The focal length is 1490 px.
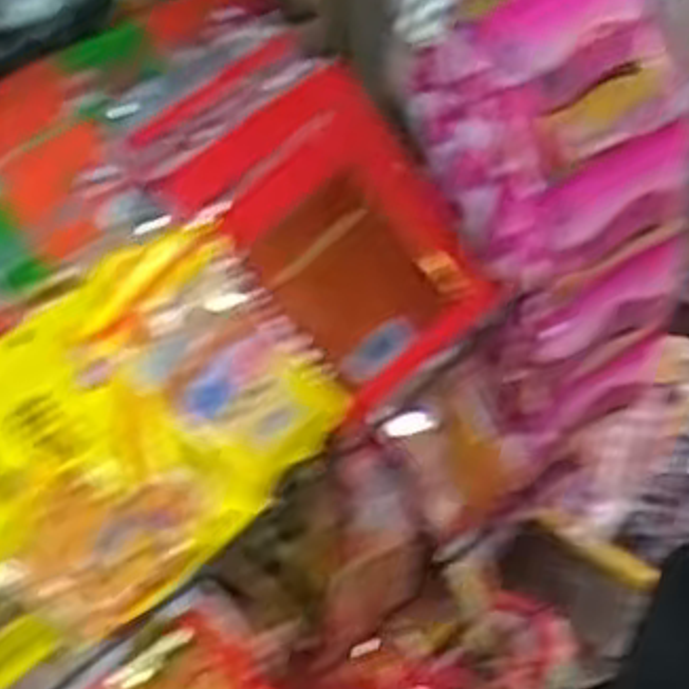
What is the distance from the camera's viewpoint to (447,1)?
2.464ft

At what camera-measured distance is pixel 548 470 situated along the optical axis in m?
1.025

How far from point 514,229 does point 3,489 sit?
31.5 cm

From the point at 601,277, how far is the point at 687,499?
80.6cm

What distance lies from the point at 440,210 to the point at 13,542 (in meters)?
0.312

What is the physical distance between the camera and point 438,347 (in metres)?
0.862

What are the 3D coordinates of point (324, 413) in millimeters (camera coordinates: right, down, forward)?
(-11, 37, 806)

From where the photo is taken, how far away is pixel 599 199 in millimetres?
825

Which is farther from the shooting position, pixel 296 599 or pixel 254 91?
pixel 296 599

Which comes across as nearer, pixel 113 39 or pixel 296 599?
pixel 113 39

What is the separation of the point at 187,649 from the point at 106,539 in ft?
0.575

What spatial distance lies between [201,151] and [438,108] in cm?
13.4

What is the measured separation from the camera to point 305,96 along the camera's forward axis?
32.90 inches

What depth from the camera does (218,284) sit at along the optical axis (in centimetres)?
81.4

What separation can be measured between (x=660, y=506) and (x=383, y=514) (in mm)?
786

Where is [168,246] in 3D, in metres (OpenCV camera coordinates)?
(-0.095, -0.053, 0.802)

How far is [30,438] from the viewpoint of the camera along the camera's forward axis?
77.3cm

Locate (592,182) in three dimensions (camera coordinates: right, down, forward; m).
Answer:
(0.133, -0.086, 0.818)

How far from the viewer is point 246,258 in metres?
0.820

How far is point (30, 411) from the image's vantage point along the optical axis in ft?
2.552
